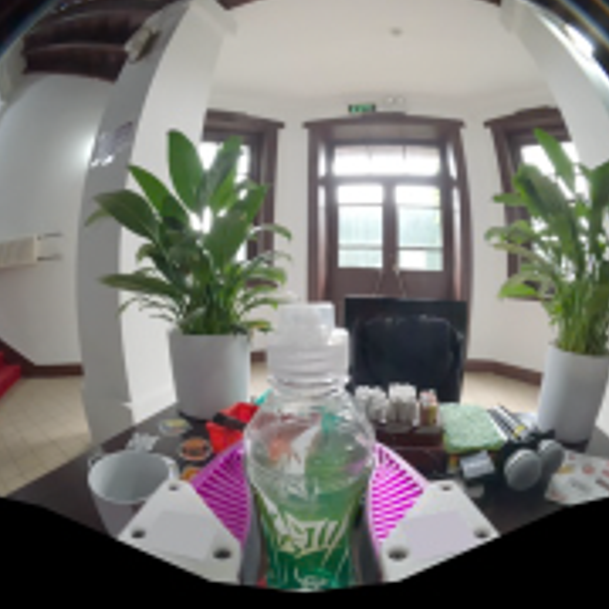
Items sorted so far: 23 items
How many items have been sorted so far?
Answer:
So far, 23 items have been sorted.
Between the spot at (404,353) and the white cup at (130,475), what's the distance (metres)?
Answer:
0.783 m
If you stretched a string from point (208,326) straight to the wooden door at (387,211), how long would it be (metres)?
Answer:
3.290 m
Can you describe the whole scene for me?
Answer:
A dark table stands in a bright room with white walls, and it is covered with various small items. Two leafy green plants in white pots stand on either side. Behind the table there is a black chair, with dark-framed doors and windows further back.
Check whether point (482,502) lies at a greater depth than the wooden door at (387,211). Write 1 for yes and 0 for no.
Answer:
0
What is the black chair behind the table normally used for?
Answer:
Sitting on
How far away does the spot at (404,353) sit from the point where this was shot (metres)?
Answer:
0.838 m
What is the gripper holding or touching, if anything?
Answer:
A clear plastic bottle
